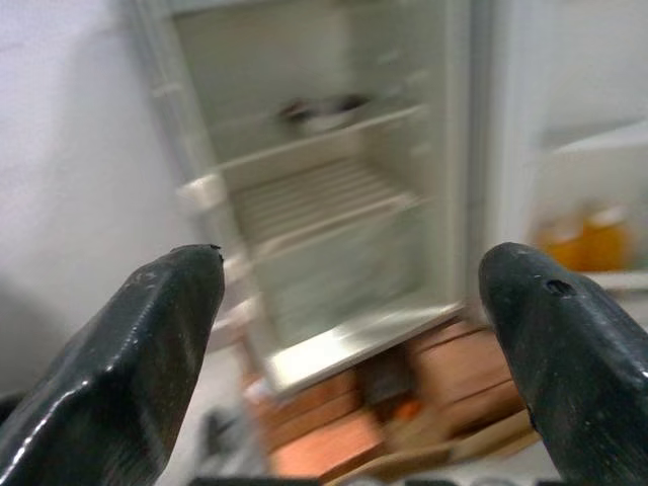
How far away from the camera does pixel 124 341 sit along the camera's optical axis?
0.060 metres

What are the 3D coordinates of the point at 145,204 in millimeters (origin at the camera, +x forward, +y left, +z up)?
(905, 394, 90)

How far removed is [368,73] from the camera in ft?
2.683

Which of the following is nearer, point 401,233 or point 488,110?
point 488,110

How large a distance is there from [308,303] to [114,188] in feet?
1.559

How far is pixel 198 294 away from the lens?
0.084 metres

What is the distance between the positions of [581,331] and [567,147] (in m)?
0.569

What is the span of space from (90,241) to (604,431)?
3.267 ft

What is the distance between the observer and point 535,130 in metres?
0.506

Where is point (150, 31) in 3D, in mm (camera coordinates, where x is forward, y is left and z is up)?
(413, 176, 214)

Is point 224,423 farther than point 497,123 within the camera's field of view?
Yes

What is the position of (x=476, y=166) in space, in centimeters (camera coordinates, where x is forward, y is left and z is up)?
(62.6, -22.8, 11.9)

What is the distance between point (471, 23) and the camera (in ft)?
1.767

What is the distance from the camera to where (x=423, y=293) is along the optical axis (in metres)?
0.869

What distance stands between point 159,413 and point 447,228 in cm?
73.2

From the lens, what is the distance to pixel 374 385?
939 millimetres

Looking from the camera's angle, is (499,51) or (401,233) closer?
(499,51)

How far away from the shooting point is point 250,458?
830 millimetres

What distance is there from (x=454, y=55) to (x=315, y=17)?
1.195 ft

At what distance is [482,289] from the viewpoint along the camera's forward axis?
0.101 metres

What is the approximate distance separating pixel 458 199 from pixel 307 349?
0.392m
